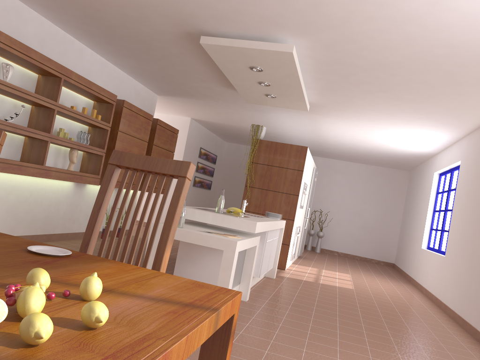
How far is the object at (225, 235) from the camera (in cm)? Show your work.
Edges: (205, 232), (240, 238)
Real size: about 29.8 cm
Size in the image = sqrt((240 - 205)^2 + (238 - 232)^2) = 36 px
Focal length: about 420 px
Depth = focal length * real size / size in the image = 420 * 29.8 / 36 = 347.7 cm
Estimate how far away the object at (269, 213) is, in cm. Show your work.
Edges: (265, 214), (282, 214)
Real size: about 23.3 cm
Size in the image = 282 - 265 = 17 px
Depth = focal length * real size / size in the image = 420 * 23.3 / 17 = 575.6 cm
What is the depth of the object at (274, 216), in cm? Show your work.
Edges: (266, 214), (282, 216)
Real size: about 21.8 cm
Size in the image = sqrt((282 - 266)^2 + (216 - 214)^2) = 16 px
Depth = focal length * real size / size in the image = 420 * 21.8 / 16 = 572.2 cm
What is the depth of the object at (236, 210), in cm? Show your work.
Edges: (226, 210), (243, 213)
Real size: about 19.5 cm
Size in the image = sqrt((243 - 226)^2 + (213 - 210)^2) = 17 px
Depth = focal length * real size / size in the image = 420 * 19.5 / 17 = 481.8 cm
